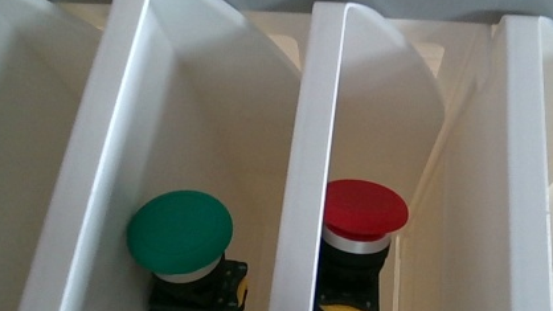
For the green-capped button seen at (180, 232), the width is 37 mm.
